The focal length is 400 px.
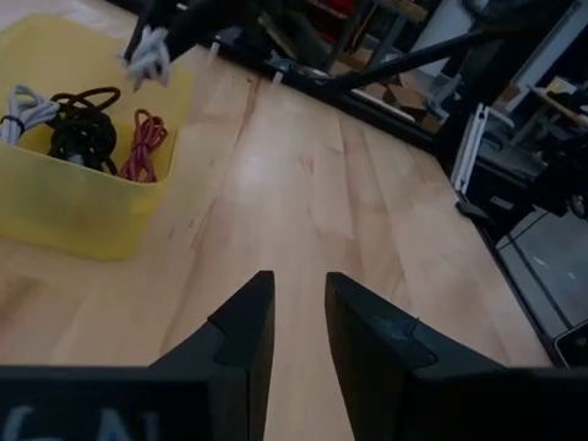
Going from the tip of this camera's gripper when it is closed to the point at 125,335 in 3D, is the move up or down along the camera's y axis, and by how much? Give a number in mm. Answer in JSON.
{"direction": "down", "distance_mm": 40}

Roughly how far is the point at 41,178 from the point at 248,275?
0.143 meters

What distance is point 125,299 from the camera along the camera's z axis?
21.6 centimetres

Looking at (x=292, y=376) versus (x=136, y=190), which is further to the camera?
(x=292, y=376)

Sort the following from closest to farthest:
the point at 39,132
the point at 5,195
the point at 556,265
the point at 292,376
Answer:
the point at 5,195, the point at 292,376, the point at 39,132, the point at 556,265

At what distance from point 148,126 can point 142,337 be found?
180 millimetres

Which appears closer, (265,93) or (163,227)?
(163,227)

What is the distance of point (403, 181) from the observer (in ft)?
1.793

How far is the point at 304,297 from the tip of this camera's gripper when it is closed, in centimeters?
18.1

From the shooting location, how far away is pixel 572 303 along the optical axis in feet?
8.598

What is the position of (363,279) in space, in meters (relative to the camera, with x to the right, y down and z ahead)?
(0.057, 0.050, 0.336)

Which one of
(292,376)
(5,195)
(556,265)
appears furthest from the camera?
(556,265)

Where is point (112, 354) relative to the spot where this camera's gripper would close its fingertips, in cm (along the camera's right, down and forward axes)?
(-9.3, 4.7, 8.0)

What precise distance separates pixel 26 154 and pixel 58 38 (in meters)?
0.174

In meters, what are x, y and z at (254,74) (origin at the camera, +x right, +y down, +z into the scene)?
(-0.062, -0.224, 0.605)

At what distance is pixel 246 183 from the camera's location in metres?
0.367

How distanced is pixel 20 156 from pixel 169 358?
0.545 ft

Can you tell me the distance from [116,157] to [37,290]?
0.129m

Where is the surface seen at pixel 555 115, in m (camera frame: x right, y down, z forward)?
(2.424, -0.973, 3.832)

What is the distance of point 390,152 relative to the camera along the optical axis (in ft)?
2.006

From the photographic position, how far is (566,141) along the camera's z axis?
0.690 meters

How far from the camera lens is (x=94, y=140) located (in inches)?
10.65

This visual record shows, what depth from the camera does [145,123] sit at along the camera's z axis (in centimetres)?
31.1

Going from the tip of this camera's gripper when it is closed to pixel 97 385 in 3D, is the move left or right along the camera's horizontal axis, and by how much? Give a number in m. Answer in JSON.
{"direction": "left", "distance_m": 0.019}

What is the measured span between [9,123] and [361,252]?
0.288 m

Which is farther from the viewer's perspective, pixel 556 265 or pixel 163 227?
pixel 556 265

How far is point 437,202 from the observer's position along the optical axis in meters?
0.543
